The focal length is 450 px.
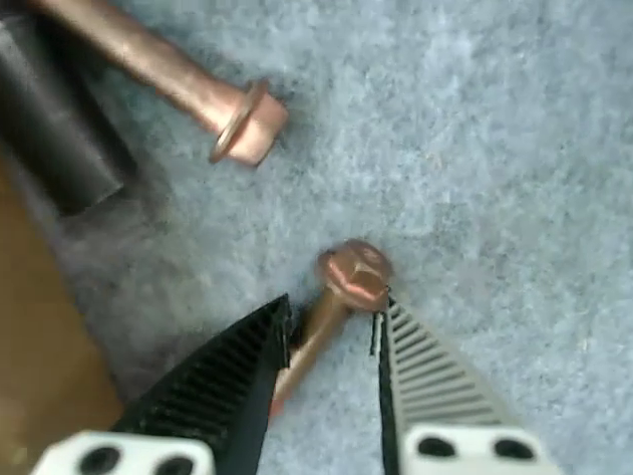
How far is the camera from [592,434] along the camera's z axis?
0.163 m

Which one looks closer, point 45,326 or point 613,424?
point 45,326

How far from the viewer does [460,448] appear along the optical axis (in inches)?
3.00

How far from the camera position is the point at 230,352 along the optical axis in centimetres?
10.3

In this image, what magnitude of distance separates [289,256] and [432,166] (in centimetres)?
4.3

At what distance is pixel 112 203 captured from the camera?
0.358 feet

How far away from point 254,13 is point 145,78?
0.026 meters

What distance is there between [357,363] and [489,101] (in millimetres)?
81

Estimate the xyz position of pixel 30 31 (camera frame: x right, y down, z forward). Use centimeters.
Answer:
(-5.2, -3.7, 8.2)

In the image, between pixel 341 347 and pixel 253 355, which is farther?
pixel 341 347

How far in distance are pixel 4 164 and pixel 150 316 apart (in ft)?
0.165

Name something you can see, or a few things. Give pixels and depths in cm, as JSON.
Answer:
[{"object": "black sleeve", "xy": [50, 140], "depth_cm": 8.8}, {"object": "copper bolt", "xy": [342, 298], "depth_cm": 11.1}, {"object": "cardboard box", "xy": [35, 360], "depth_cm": 9.1}]

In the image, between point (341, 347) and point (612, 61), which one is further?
point (341, 347)

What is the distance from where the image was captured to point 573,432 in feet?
0.531

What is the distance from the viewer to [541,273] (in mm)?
131

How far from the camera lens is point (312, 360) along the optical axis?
0.123 metres

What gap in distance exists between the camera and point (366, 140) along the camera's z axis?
109 mm

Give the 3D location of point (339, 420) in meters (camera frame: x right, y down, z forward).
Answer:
(0.007, 0.059, 0.146)
